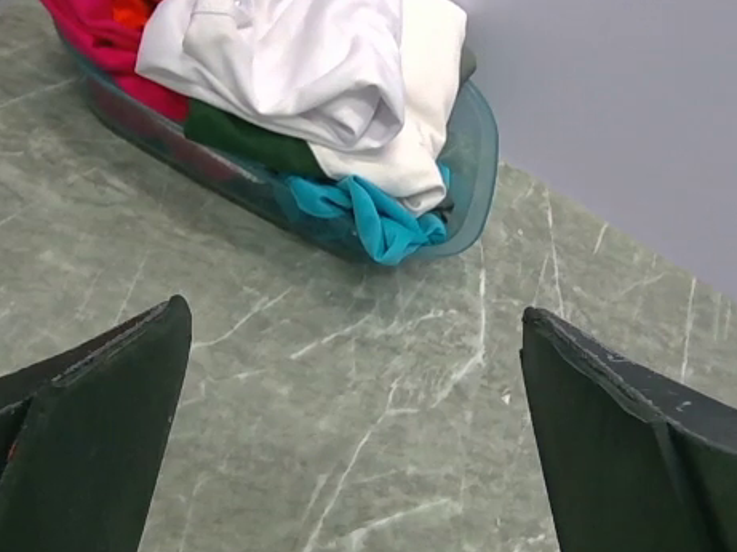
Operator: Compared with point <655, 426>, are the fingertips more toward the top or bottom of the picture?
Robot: top
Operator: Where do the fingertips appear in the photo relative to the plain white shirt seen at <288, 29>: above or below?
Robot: below
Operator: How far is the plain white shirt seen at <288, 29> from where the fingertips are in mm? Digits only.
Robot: 354
